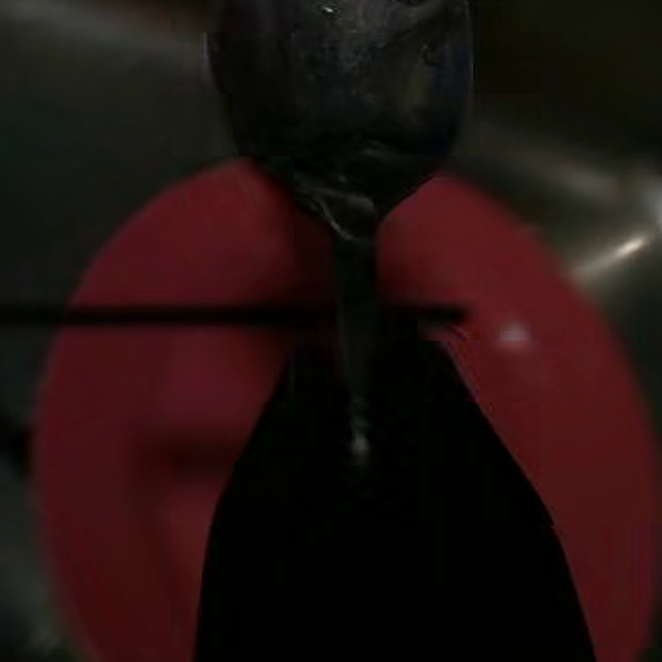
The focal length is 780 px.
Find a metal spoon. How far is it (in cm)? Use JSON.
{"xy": [339, 41], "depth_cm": 10.8}
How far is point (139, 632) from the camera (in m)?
0.20
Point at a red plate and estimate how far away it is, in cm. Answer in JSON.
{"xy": [147, 416], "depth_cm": 22.9}
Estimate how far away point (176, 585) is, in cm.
21.0
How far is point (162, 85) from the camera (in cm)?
33.7
